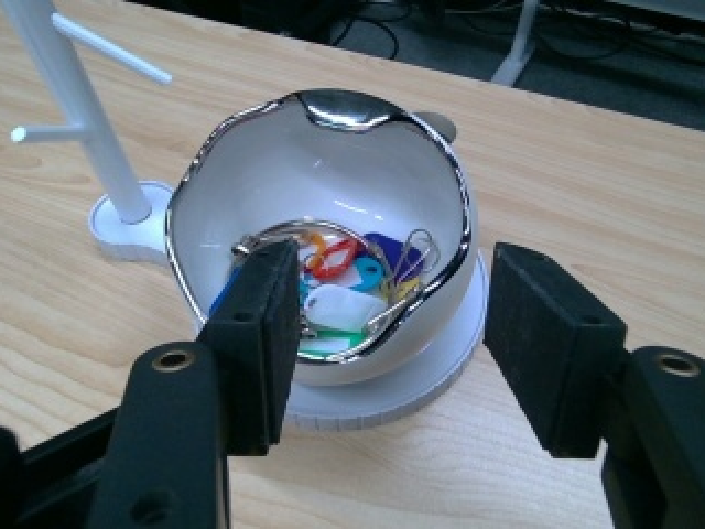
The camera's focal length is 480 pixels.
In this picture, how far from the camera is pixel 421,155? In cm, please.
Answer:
21.8 cm
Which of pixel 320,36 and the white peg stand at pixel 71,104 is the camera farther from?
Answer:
pixel 320,36
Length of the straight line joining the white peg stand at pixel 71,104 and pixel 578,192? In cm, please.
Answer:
31.1 cm
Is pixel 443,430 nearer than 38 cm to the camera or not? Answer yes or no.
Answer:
yes
